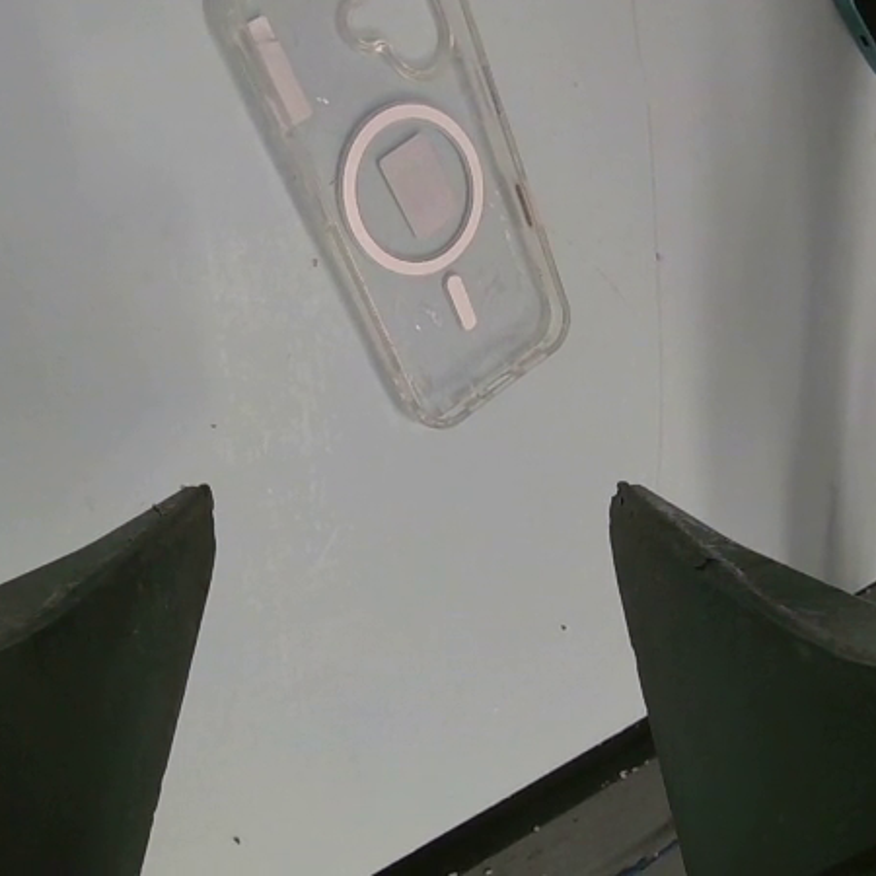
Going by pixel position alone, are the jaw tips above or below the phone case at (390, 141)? below
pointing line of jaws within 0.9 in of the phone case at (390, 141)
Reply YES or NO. YES
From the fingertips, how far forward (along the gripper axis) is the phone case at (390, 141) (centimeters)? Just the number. 14.1
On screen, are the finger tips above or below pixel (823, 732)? above
